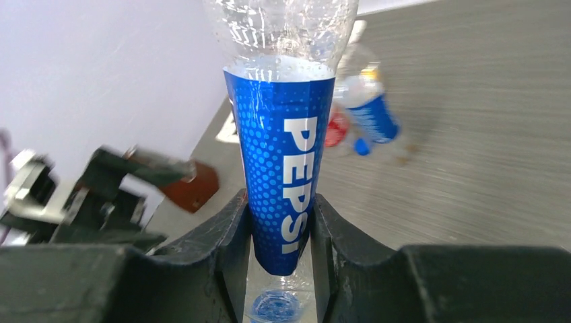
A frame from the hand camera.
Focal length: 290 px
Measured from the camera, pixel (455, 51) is 45.6 centimeters away.
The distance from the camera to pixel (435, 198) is 37.0 centimeters.
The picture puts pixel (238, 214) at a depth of 10.4 centimeters.
